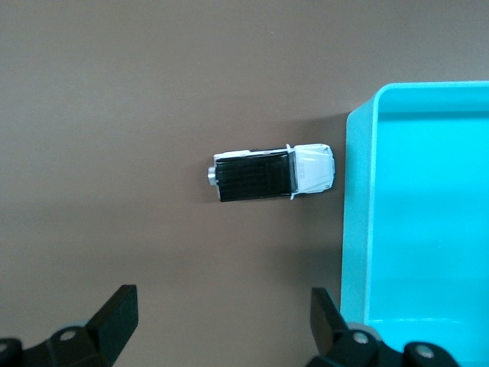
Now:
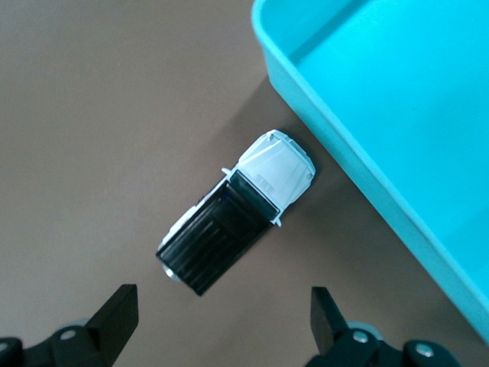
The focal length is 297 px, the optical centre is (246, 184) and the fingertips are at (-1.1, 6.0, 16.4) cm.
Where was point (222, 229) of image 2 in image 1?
[264, 175]
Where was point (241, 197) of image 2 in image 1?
[286, 167]
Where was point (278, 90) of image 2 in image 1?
[349, 125]
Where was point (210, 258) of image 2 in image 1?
[244, 185]
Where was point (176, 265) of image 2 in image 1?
[223, 175]
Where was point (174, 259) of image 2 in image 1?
[224, 171]
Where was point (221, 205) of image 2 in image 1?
[274, 162]
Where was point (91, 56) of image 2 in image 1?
[260, 12]
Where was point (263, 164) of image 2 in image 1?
[309, 160]
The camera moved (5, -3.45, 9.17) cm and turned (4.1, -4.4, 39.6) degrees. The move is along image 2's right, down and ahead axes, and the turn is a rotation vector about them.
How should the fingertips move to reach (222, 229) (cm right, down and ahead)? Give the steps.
Same point in image 1: (264, 175)
Lens distortion: small
Corrected for the turn = (264, 175) rotated by (-4.1, 4.4, -39.6) degrees = (282, 178)
Disparity in x = 282 − 222 = 60 px
Pixels from centre = 282 − 246 = 36 px
Depth = (focal length × move right − pixels from centre × move ahead) ÷ disparity = (297 × 5 − 36 × 9.17) ÷ 60 = (1485 − 330.12) ÷ 60 = 1154.88 ÷ 60 = 19.2 cm
Right of the camera = (x − centre x) × depth ÷ focal length = (222 − 246) × 19.2 ÷ 297 = -1.6 cm
Down from the camera = (y − centre y) × depth ÷ focal length = (229 − 184) × 19.2 ÷ 297 = 2.9 cm
From the fingertips = (right, down, depth) − fingertips = (-1.6, 2.9, 19.2) − (-1.1, 6.0, 16.4) = (-0.5, -3.1, 2.8) cm
Between the fingers? no
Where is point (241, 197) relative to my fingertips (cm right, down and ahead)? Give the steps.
Same point in image 1: (286, 167)
Lens distortion: small
Corrected for the turn = (286, 167) rotated by (-4.1, 4.4, -39.6) degrees = (294, 157)
Disparity in x = 294 − 241 = 53 px
Pixels from centre = 294 − 246 = 48 px
Depth = (focal length × move right − pixels from centre × move ahead) ÷ disparity = (297 × 5 − 48 × 9.17) ÷ 53 = (1485 − 440.16) ÷ 53 = 1044.84 ÷ 53 = 19.7 cm
Right of the camera = (x − centre x) × depth ÷ focal length = (241 − 246) × 19.7 ÷ 297 = -0.3 cm
Down from the camera = (y − centre y) × depth ÷ focal length = (197 − 184) × 19.7 ÷ 297 = 0.9 cm
From the fingertips = (right, down, depth) − fingertips = (-0.3, 0.9, 19.7) − (-1.1, 6.0, 16.4) = (0.8, -5.1, 3.3) cm
Between the fingers? no
